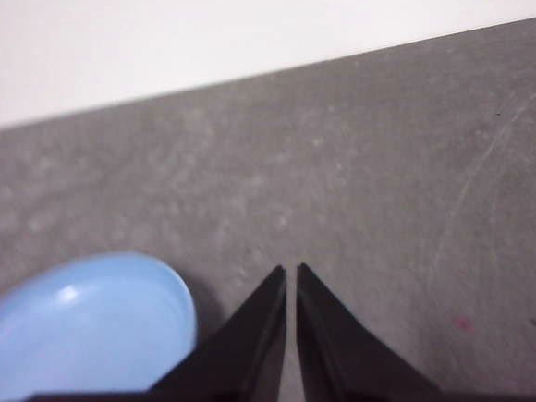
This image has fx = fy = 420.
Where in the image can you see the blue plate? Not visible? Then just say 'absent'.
(87, 324)
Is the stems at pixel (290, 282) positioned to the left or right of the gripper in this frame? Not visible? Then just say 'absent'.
absent
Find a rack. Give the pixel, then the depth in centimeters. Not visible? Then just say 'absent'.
absent
